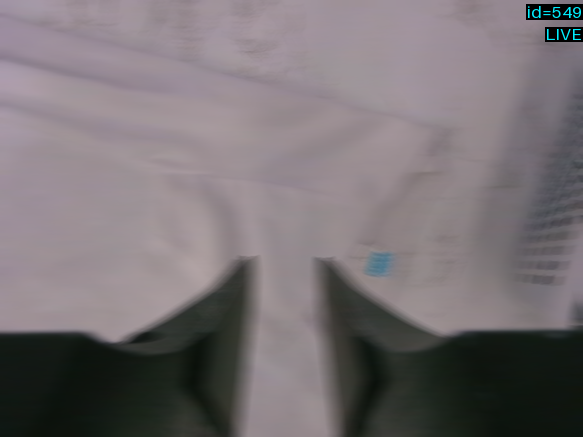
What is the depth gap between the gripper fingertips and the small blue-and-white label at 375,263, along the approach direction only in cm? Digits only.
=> 8.5
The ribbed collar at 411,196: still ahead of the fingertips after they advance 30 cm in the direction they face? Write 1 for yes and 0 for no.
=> 0
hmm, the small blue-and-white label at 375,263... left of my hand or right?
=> right
